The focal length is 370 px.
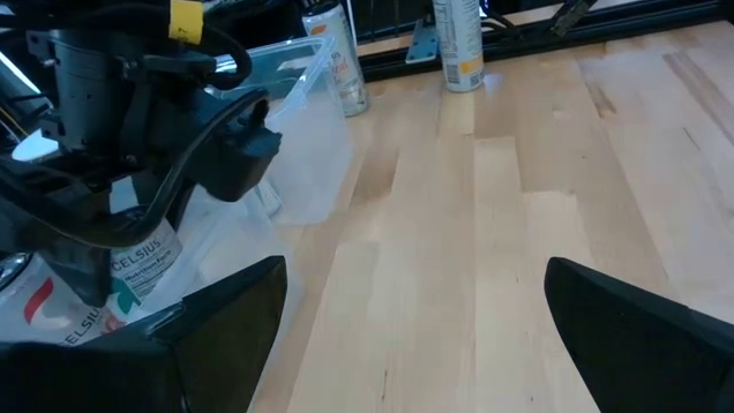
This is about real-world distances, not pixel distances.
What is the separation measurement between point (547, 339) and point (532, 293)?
3.9cm

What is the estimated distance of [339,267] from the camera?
0.371 meters

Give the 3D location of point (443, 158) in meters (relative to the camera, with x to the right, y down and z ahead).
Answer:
(0.092, -0.057, 0.449)

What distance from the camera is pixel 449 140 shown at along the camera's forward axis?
474mm

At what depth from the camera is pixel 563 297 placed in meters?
0.094

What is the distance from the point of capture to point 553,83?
1.639 ft

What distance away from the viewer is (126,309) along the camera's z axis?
222 millimetres

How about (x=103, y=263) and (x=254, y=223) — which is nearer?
(x=103, y=263)

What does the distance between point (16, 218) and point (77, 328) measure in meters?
0.120

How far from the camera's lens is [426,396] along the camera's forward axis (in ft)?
0.863

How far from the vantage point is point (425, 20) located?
0.729 meters

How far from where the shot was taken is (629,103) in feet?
1.413

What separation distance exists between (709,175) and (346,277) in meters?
0.342

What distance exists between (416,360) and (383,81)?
49.2 cm

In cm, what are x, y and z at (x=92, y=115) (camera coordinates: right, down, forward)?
(-13.5, -4.5, 18.5)

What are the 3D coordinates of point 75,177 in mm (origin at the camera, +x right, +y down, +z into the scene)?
(-138, -14, 177)

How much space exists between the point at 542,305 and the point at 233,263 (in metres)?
0.235

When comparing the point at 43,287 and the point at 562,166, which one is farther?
the point at 562,166

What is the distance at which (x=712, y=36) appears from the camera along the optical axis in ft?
1.578

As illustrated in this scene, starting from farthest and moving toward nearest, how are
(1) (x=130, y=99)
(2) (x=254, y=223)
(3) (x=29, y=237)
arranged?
(2) (x=254, y=223) → (1) (x=130, y=99) → (3) (x=29, y=237)

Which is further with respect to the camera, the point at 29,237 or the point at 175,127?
the point at 175,127

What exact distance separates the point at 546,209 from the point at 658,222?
0.088m

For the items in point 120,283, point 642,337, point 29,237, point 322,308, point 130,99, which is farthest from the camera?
point 322,308
